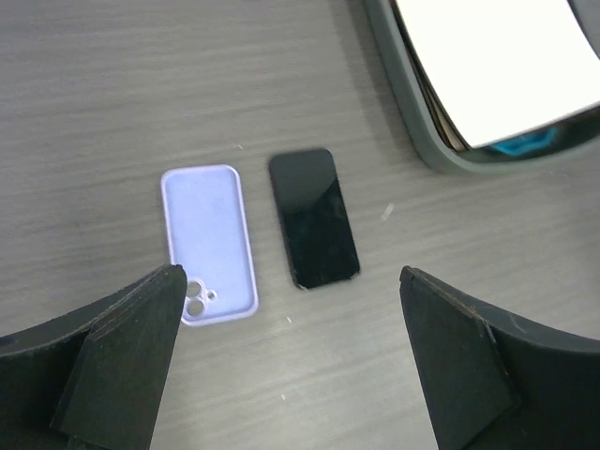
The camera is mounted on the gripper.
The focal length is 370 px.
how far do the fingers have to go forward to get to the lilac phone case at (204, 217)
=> Roughly 161 millimeters.
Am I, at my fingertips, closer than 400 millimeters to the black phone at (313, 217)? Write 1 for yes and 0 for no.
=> 1
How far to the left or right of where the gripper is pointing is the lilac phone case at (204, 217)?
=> Roughly 91 millimeters to the left.
